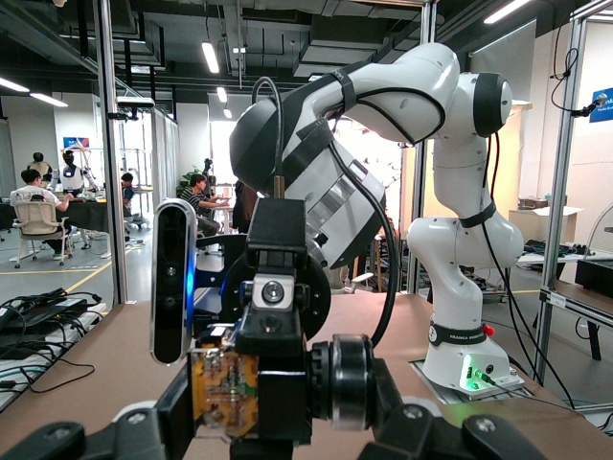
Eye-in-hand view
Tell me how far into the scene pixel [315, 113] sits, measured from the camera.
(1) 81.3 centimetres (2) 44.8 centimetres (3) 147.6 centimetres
(2)
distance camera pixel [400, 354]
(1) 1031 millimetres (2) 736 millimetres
(1)
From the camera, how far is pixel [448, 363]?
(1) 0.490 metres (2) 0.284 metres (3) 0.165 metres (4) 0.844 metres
(4)
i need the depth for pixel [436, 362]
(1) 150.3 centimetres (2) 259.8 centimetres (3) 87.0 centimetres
(3)
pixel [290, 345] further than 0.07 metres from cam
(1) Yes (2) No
(1)
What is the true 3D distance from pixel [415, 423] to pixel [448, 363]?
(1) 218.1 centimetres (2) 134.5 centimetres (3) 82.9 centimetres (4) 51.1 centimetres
(3)
